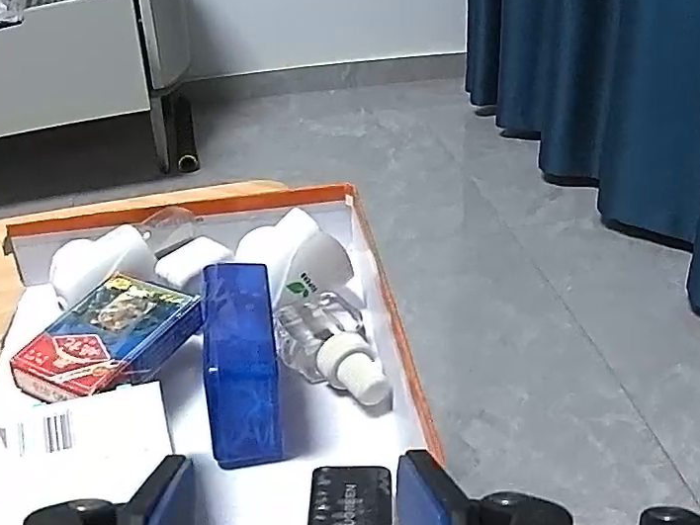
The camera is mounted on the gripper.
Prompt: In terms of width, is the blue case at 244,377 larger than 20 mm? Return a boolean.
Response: true

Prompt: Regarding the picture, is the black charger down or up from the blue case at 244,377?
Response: down

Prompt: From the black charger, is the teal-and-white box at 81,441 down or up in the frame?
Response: up

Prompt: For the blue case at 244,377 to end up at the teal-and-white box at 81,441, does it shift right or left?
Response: left

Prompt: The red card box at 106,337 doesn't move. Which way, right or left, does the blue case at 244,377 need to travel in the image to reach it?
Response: left

